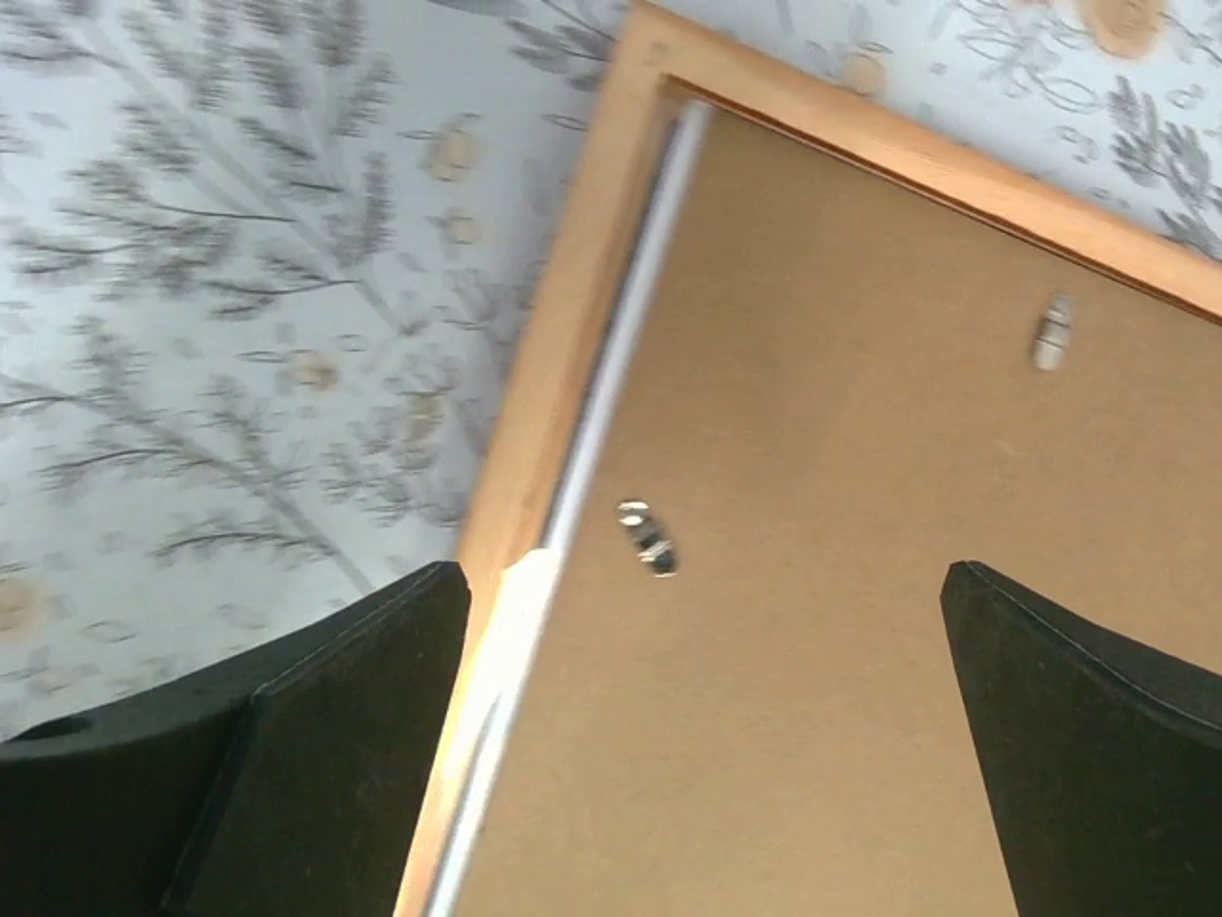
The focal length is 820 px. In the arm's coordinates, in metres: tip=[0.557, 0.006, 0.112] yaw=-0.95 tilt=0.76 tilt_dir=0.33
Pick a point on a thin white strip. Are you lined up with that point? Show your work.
Thin white strip: pixel (529, 581)
Spot straight below the gripper: (630, 484)
Offset right in the image ~ -0.029 m
Offset up in the image ~ -0.027 m
Image right, in the arm's axes = (cos(yaw), sin(yaw)) = (cos(-0.95), sin(-0.95)) = (0.582, -0.813)
Image up, in the arm's axes = (-sin(yaw), cos(yaw)) = (0.813, 0.582)
Move = offset right * image right + offset up * image up = -0.029 * (0.582, -0.813) + (-0.027) * (0.813, 0.582) = (-0.039, 0.008) m
Target = tip + move = (0.557, 0.006) + (-0.039, 0.008) = (0.518, 0.014) m
Distance to move = sqrt((-0.039)**2 + 0.008**2) = 0.040 m
Lined up (within 0.02 m)? 0.040 >= 0.02, so no
